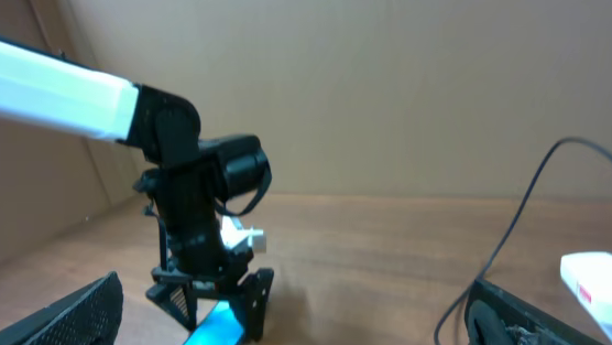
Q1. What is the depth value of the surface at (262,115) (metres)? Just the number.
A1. 0.749

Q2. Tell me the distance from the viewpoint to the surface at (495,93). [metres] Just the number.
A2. 0.524

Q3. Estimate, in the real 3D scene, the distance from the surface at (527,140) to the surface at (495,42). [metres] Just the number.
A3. 0.151

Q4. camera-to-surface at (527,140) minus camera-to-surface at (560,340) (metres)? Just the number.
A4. 0.465

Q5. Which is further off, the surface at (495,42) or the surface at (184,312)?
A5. surface at (495,42)

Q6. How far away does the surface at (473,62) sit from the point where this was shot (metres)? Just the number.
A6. 0.522

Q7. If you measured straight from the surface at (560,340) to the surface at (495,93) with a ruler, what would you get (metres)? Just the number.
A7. 0.535

